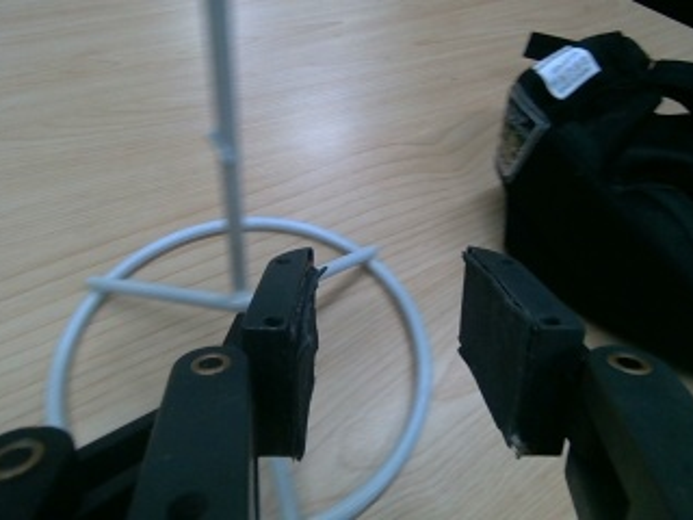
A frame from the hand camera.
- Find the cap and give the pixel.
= [661, 204]
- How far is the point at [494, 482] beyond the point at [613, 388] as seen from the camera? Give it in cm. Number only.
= 9.5
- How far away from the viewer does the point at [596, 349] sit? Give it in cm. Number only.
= 7.2
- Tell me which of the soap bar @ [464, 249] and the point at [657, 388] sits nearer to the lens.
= No soap bar visible
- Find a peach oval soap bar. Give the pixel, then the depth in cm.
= No peach oval soap bar visible
